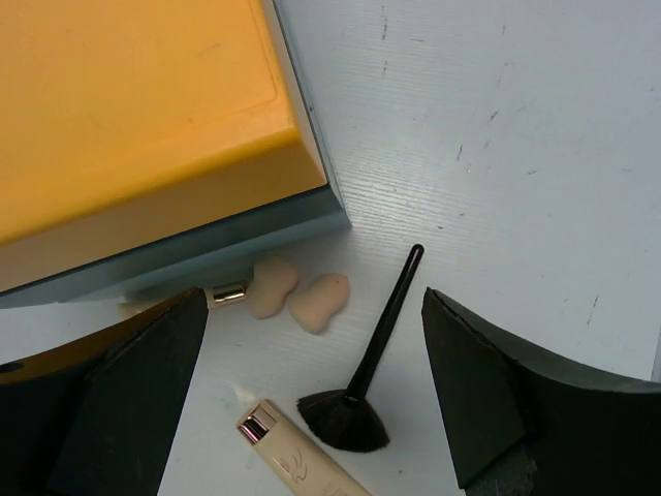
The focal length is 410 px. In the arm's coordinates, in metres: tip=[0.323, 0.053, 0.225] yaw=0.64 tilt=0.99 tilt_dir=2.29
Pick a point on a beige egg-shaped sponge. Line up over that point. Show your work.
Beige egg-shaped sponge: at (313, 307)
Going straight down, the gripper lands at: (352, 297)
Error right in the image: about -0.029 m
Error up in the image: about -0.009 m
Image right, in the arm's axes = (cos(yaw), sin(yaw)) = (cos(0.64), sin(0.64)) = (0.802, 0.597)
Image up, in the arm's axes = (-sin(yaw), cos(yaw)) = (-0.597, 0.802)
Move = error right * image right + error up * image up = -0.029 * (0.802, 0.597) + (-0.009) * (-0.597, 0.802) = (-0.018, -0.025) m
New position = tip + move = (0.323, 0.053) + (-0.018, -0.025) = (0.305, 0.028) m
Length of the move = sqrt((-0.018)^2 + (-0.025)^2) = 0.031 m
Lined up before the move (within 0.02 m)? 0.031 >= 0.02, so no
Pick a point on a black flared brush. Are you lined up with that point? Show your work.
Black flared brush: at (341, 417)
Going straight down, the gripper lands at: (352, 297)
Error right in the image: about -0.007 m
Error up in the image: about -0.103 m
Image right, in the arm's axes = (cos(yaw), sin(yaw)) = (cos(0.64), sin(0.64)) = (0.802, 0.597)
Image up, in the arm's axes = (-sin(yaw), cos(yaw)) = (-0.597, 0.802)
Move = error right * image right + error up * image up = -0.007 * (0.802, 0.597) + (-0.103) * (-0.597, 0.802) = (0.056, -0.087) m
New position = tip + move = (0.323, 0.053) + (0.056, -0.087) = (0.379, -0.034) m
Length of the move = sqrt(0.056^2 + (-0.087)^2) = 0.103 m
Lined up (within 0.02 m)? 0.103 >= 0.02, so no
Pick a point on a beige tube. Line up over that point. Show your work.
Beige tube: at (300, 462)
Going straight down, the gripper lands at: (352, 297)
Error right in the image: about -0.041 m
Error up in the image: about -0.138 m
Image right, in the arm's axes = (cos(yaw), sin(yaw)) = (cos(0.64), sin(0.64)) = (0.802, 0.597)
Image up, in the arm's axes = (-sin(yaw), cos(yaw)) = (-0.597, 0.802)
Move = error right * image right + error up * image up = -0.041 * (0.802, 0.597) + (-0.138) * (-0.597, 0.802) = (0.050, -0.135) m
New position = tip + move = (0.323, 0.053) + (0.050, -0.135) = (0.373, -0.082) m
Length of the move = sqrt(0.050^2 + (-0.135)^2) = 0.144 m
Lined up before the move (within 0.02 m)? 0.144 >= 0.02, so no
